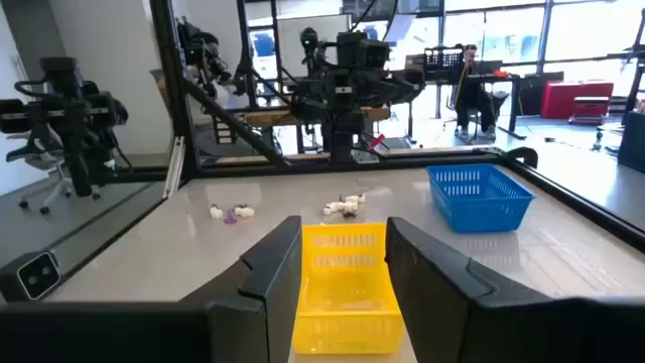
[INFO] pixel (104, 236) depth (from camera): 532 mm
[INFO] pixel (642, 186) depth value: 2260 mm
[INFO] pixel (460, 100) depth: 3259 mm
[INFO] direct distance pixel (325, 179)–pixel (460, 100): 3009 mm
